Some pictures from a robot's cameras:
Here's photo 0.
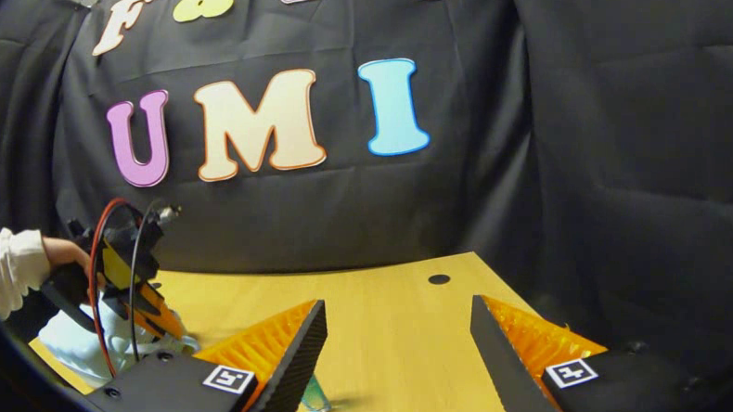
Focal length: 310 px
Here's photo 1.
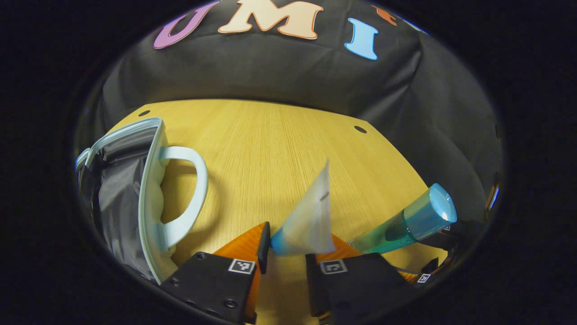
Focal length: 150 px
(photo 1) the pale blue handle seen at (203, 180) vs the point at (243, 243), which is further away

pale blue handle seen at (203, 180)

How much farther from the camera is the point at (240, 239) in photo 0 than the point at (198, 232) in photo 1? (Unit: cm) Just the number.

73.7

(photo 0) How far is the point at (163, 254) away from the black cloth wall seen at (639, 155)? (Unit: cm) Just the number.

145.8

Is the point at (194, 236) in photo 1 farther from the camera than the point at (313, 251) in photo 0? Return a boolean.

False

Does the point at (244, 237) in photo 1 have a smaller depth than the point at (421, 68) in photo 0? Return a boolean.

True

